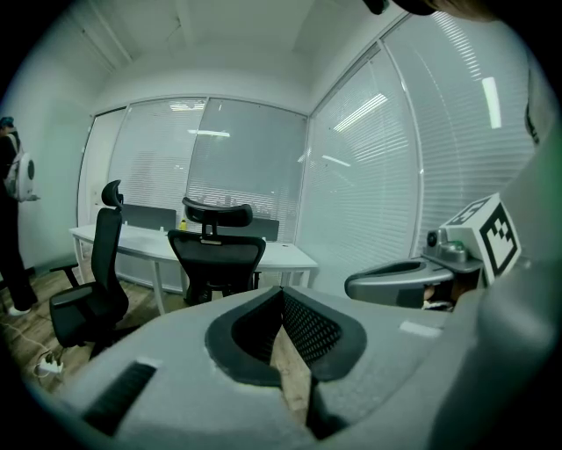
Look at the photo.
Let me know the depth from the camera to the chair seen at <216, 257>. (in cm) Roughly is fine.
About 65 cm
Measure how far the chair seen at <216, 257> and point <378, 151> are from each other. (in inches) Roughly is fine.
About 41 in
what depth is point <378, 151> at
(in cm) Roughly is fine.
About 57 cm
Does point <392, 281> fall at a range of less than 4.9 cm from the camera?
No
